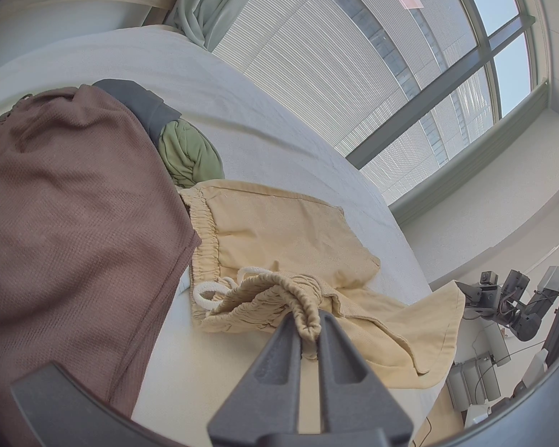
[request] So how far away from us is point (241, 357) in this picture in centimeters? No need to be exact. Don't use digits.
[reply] Seventeen centimetres
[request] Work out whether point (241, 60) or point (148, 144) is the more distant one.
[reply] Point (241, 60)
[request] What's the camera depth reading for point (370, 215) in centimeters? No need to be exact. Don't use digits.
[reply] Eighty-one centimetres
